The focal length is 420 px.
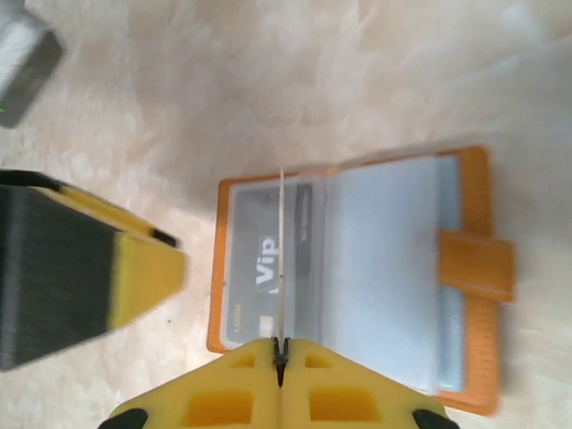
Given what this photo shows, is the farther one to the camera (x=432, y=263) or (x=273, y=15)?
(x=273, y=15)

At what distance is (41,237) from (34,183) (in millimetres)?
74

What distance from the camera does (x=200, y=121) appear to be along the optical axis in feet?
0.962

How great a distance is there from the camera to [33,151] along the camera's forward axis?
0.443 metres

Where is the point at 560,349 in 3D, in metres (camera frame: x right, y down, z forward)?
(0.103, 0.050, 0.159)

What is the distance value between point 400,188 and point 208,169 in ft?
0.466

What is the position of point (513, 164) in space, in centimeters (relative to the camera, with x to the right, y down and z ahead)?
(9.5, -2.1, 17.6)

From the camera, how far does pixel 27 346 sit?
0.435 feet

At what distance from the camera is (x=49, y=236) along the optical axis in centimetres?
13.2

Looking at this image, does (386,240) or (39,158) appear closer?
(386,240)

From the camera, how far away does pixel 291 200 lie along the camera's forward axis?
0.226m

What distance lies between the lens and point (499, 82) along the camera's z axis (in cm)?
18.3

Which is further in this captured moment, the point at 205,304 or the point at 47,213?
the point at 205,304

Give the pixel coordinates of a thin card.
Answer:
[283,264]

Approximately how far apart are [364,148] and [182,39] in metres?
0.187

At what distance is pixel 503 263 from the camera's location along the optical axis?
0.500 ft

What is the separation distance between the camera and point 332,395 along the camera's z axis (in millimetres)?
71

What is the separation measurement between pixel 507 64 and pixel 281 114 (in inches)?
4.79
